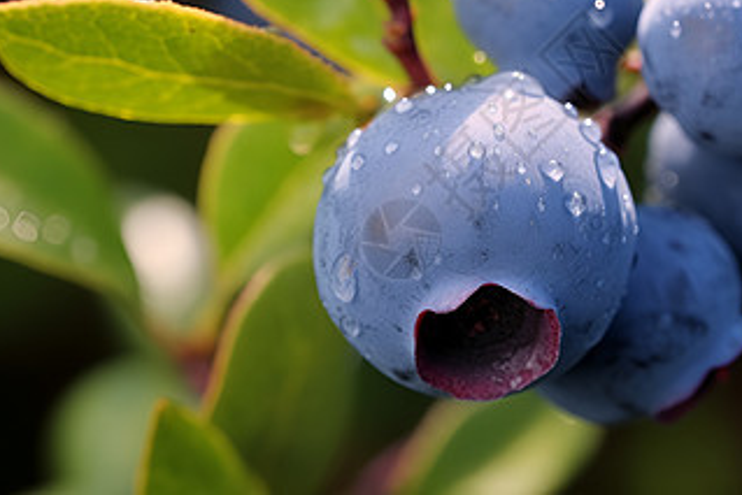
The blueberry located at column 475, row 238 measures 1.4 centimeters across.
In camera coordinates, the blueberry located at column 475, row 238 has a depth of 7.9 centimeters.
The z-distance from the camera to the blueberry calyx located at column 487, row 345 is 8.3 centimeters.
